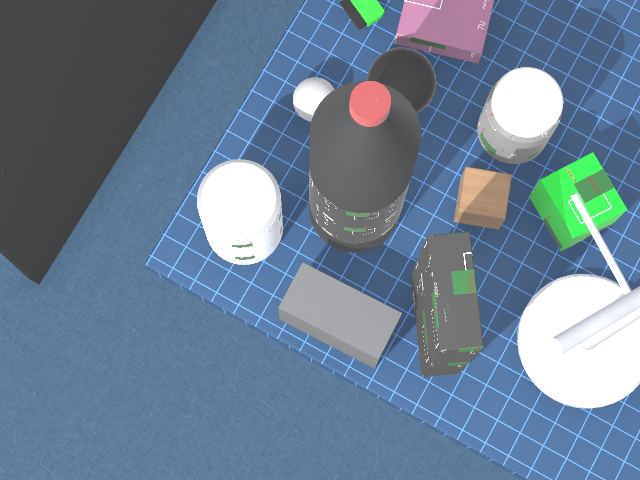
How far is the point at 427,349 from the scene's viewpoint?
1113 millimetres

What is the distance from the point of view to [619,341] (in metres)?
1.182

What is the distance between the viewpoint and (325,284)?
1.140 m

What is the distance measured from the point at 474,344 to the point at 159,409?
3.579 ft

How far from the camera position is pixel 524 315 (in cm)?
118.8

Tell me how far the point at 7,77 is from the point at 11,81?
1.8cm

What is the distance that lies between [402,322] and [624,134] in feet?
0.949

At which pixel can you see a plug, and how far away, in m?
(363, 11), 1.259 m

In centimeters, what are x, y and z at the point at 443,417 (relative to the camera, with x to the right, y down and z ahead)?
(11.5, 16.5, 117.8)

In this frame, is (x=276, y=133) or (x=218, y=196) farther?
(x=276, y=133)

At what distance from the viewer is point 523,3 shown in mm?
1273

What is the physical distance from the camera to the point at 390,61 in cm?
119.0

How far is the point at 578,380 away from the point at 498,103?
26.7cm

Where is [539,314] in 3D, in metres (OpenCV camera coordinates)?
(0.206, 0.070, 1.187)

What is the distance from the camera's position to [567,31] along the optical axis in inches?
49.86

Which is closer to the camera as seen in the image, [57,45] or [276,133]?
[276,133]

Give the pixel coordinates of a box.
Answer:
[561, 204]

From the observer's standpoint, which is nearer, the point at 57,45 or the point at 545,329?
the point at 545,329

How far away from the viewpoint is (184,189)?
2107 mm
